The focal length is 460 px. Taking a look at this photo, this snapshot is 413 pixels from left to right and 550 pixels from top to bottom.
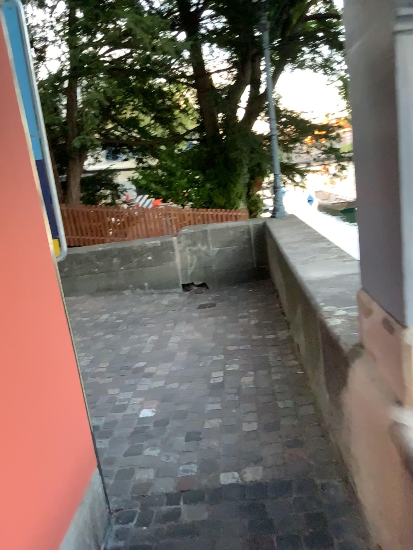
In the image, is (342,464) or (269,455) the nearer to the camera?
(342,464)

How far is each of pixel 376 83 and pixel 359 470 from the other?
1351mm

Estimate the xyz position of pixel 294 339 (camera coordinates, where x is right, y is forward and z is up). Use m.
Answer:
(0.69, 3.54, -0.55)

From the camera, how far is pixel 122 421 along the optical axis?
2.71m

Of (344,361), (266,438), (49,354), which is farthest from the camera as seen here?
(266,438)

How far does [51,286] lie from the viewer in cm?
159

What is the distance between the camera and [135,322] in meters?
4.75

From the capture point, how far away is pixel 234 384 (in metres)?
3.03

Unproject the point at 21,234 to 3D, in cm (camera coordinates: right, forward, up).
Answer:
(-56, 140, 11)

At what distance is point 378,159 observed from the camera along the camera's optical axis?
1249mm

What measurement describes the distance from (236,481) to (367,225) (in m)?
1.32

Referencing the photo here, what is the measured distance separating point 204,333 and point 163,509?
230 centimetres

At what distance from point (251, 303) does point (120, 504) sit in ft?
10.5

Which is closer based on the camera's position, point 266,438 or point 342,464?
point 342,464

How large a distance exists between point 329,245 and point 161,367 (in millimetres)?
1639

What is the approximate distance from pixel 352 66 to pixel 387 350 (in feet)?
2.96

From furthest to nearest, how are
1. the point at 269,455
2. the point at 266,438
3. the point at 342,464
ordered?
the point at 266,438
the point at 269,455
the point at 342,464

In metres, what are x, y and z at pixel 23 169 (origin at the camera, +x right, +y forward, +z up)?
(-0.57, 1.43, 0.31)

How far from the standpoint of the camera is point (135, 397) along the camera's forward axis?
3000 mm

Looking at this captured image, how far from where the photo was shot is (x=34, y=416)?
1337 millimetres

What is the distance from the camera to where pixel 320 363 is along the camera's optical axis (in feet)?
8.13

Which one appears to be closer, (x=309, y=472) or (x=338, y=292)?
(x=309, y=472)

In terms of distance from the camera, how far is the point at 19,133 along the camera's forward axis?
1437 millimetres
